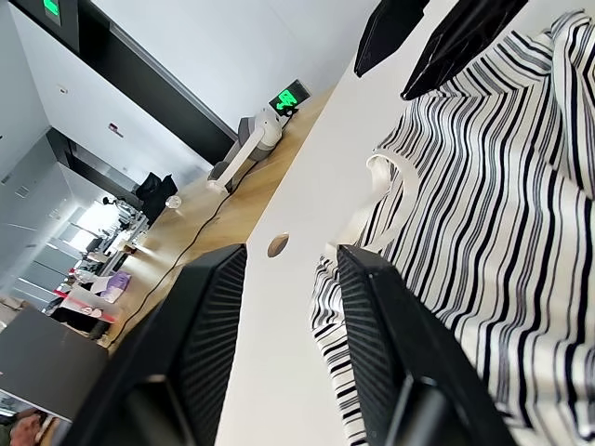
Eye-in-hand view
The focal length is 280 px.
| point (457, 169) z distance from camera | 265 millimetres. |
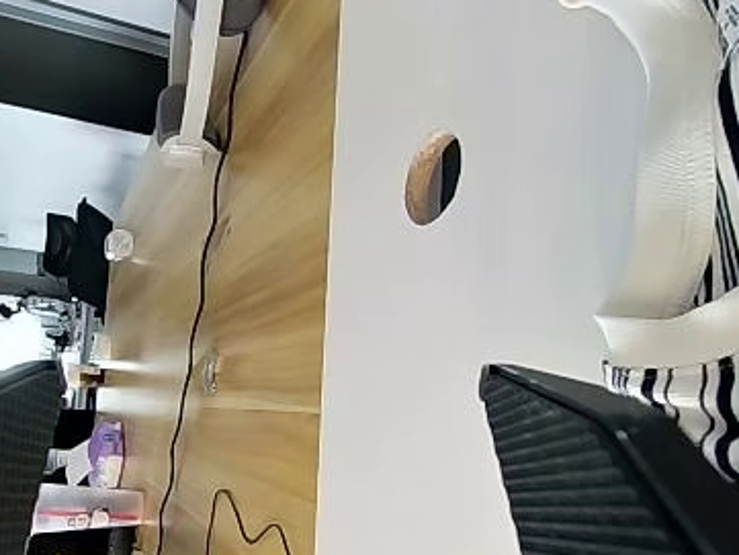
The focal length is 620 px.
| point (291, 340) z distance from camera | 499 millimetres. |
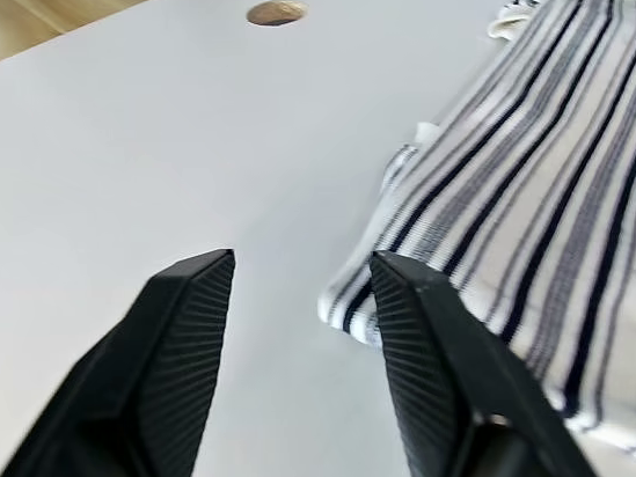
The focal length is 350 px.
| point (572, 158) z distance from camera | 156 millimetres. |
